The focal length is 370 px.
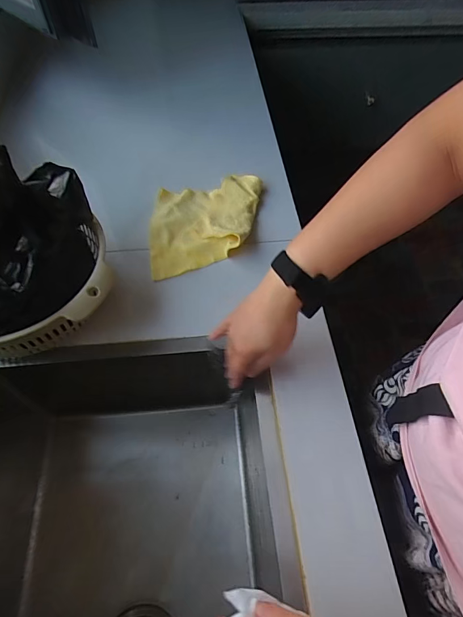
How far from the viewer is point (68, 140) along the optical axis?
0.985 meters

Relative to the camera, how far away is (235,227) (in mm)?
626

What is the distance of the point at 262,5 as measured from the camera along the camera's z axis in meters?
1.195

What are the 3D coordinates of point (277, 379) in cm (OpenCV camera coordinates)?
(6.4, 9.9, 52.3)

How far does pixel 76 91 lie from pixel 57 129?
0.129m

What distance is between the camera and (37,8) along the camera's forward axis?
2.218 ft

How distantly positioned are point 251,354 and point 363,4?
1.375 m

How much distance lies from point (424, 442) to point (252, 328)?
204mm

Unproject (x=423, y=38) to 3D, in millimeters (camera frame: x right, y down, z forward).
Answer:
(668, -939, 1303)

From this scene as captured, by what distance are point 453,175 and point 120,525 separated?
69.2 cm

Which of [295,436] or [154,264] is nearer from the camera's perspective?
[295,436]

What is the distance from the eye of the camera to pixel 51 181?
50.7 centimetres

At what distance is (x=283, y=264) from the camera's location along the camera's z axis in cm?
41.4

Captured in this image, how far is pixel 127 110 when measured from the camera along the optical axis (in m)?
0.910

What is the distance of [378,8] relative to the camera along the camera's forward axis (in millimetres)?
1236

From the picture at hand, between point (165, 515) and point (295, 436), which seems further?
point (165, 515)

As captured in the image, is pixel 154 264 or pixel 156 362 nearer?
pixel 156 362

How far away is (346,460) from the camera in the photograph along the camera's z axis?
50.1 cm

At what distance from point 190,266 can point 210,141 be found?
2.024 ft

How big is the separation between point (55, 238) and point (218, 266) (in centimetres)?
24.7

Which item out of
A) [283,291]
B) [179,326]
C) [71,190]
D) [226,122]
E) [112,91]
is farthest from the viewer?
[226,122]

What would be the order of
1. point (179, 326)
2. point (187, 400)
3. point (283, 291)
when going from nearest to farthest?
1. point (283, 291)
2. point (179, 326)
3. point (187, 400)

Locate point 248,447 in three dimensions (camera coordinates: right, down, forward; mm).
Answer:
(28, 231, 624)
